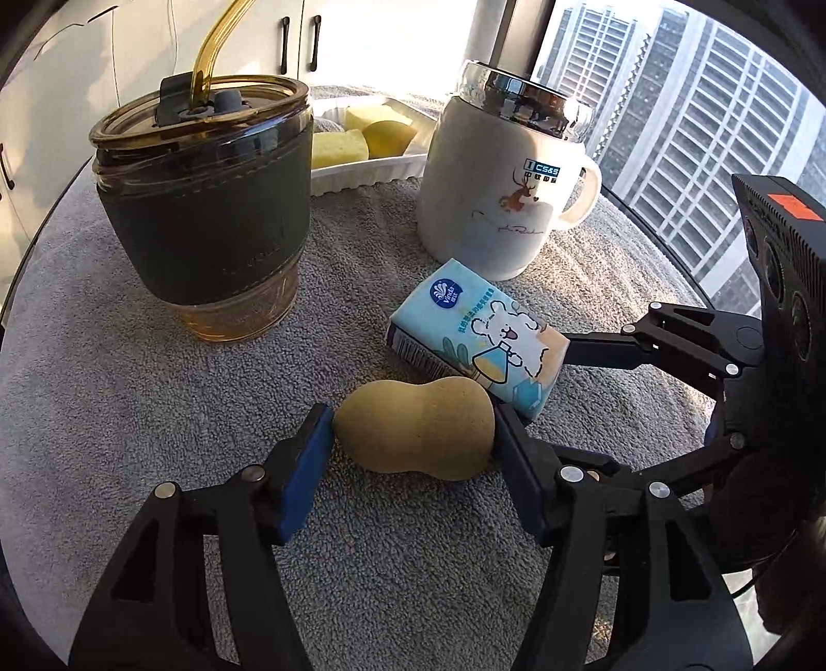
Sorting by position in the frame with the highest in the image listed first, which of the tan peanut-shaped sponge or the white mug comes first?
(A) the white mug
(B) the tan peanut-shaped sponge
(A) the white mug
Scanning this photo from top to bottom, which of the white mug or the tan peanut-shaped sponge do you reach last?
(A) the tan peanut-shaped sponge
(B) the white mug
(A) the tan peanut-shaped sponge
